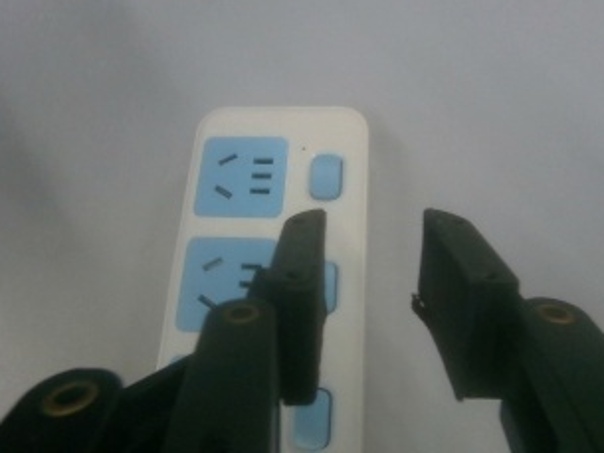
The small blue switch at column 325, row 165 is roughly 0.012 metres across.
